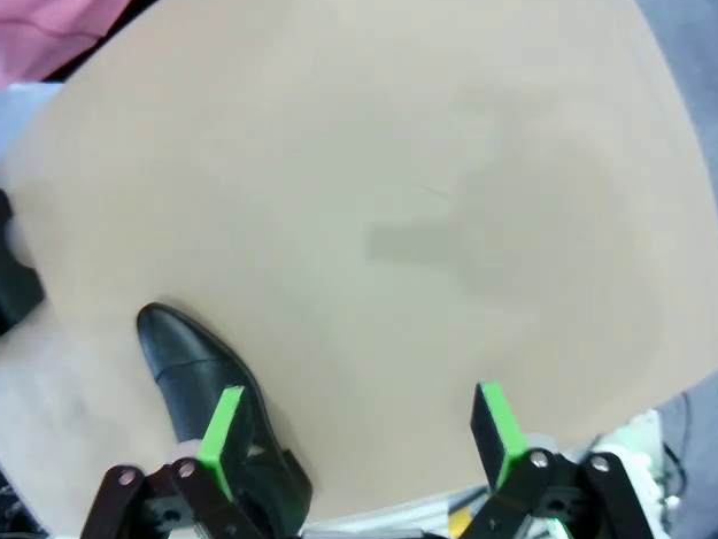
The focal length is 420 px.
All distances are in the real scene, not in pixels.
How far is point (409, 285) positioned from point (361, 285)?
0.137ft

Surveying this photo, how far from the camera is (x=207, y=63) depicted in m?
0.340

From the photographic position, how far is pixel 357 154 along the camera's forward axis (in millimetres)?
339

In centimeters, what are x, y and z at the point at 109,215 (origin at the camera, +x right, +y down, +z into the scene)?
(-26.5, -5.8, 38.6)

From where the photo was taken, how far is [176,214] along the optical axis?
37.4cm

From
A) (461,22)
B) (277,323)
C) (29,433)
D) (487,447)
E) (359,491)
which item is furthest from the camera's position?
(29,433)

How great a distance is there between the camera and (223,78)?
1.119 ft

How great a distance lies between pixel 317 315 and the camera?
0.374 metres

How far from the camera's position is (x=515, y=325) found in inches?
13.73

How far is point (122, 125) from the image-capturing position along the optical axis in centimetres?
36.4

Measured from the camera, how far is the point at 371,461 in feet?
1.309

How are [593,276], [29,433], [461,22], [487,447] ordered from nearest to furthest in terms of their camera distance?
[487,447], [461,22], [593,276], [29,433]

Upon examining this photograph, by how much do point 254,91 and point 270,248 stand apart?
0.143 metres

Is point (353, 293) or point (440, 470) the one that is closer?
point (353, 293)

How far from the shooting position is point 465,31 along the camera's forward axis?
0.303 meters

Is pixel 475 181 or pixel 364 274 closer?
pixel 475 181

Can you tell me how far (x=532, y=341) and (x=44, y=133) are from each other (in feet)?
1.910

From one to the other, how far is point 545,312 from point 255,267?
26.3 cm

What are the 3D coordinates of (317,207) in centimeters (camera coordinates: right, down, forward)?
(-3.5, -5.3, 35.3)

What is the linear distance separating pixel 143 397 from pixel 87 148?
0.951 feet

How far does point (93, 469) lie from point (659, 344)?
74.0cm

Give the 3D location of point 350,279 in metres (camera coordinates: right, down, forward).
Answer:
(-0.007, 0.009, 0.362)

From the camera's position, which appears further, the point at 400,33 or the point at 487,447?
the point at 400,33
